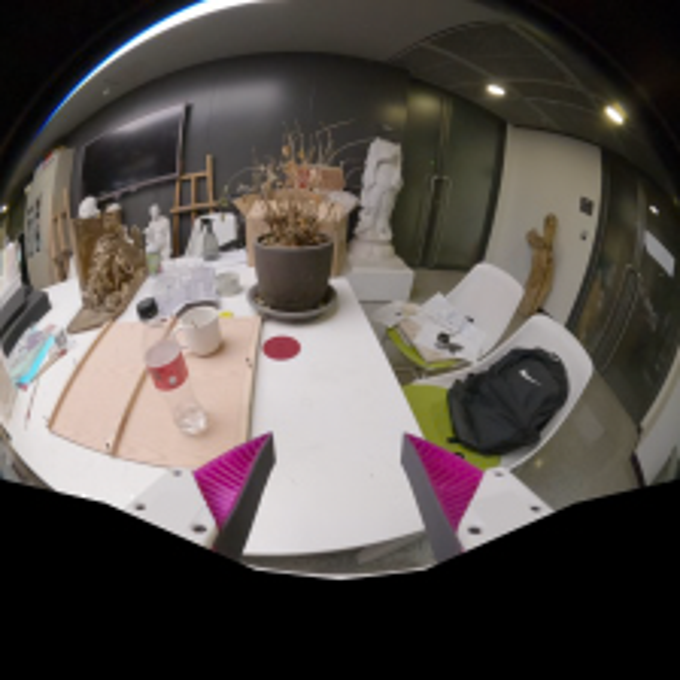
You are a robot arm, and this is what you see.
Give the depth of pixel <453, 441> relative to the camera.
29.6 in.
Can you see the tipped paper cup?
No.
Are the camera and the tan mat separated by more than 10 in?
Yes.
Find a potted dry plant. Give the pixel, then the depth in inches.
<295, 262>, 24.6 in
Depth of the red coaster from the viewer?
24.3 in.
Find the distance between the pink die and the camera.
I can't tell, because I don't see any pink die.
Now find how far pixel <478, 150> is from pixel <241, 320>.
148.3 in.
